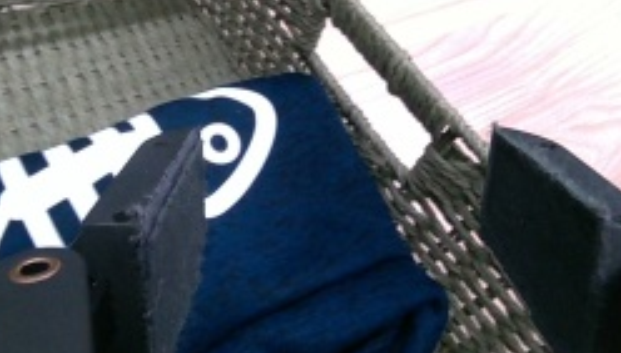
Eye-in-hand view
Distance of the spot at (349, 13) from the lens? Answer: ~23.5 cm
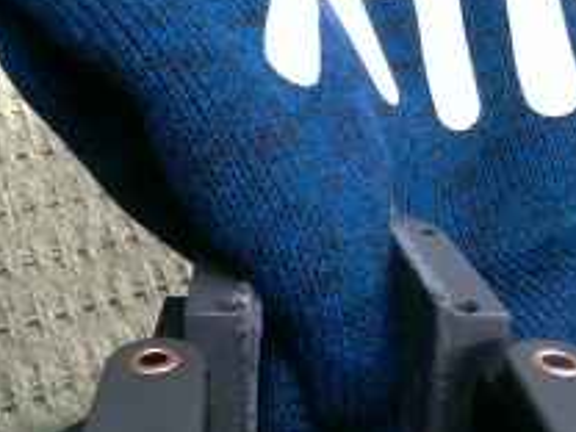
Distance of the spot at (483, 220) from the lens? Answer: ~12.2 cm
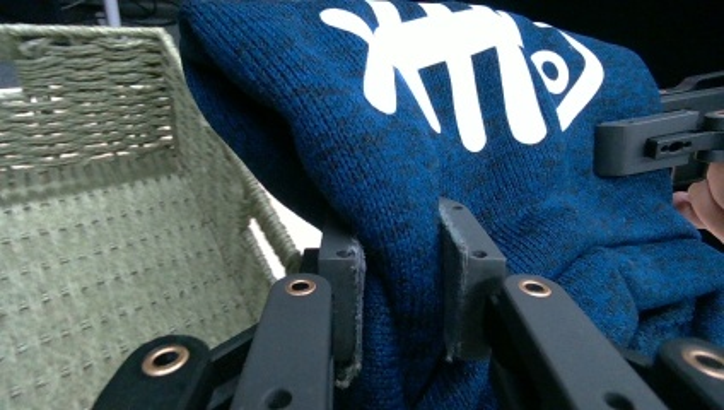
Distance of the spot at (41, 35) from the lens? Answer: ~22.2 cm
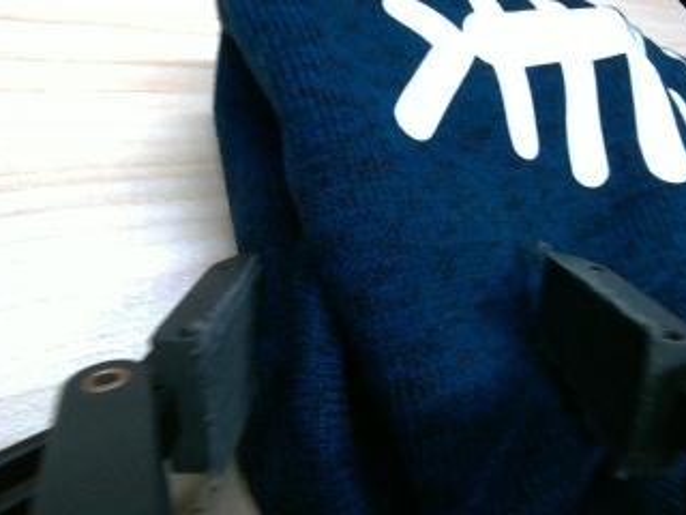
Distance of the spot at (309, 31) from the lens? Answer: ~8.0 cm
